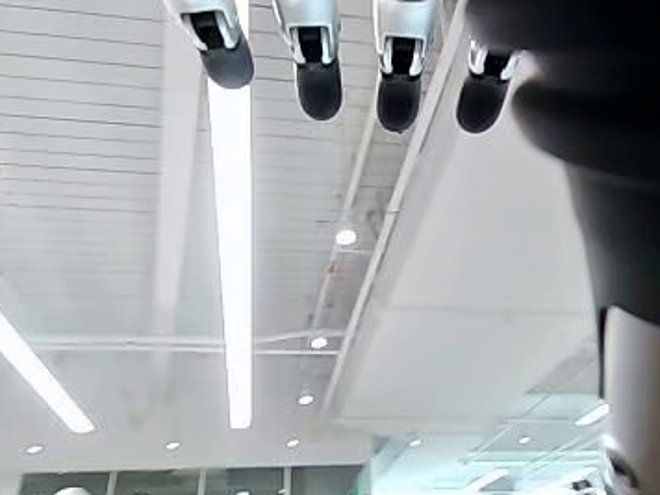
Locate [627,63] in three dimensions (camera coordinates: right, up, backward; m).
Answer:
(0.027, 0.016, -0.051)

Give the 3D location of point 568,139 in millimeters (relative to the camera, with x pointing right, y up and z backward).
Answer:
(25, 11, -60)

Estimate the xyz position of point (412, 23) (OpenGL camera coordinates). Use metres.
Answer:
(0.024, 0.064, -0.168)

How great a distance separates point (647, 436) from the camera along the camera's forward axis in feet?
0.229

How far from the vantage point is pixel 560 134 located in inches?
2.37

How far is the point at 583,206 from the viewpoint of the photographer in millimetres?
66

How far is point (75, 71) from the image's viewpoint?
155.2 cm

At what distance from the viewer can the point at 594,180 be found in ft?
0.198

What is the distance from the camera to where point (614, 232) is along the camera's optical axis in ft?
0.203

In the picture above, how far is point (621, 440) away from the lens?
0.242ft

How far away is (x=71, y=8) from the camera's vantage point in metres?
1.410

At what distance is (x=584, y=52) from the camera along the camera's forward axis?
0.053m
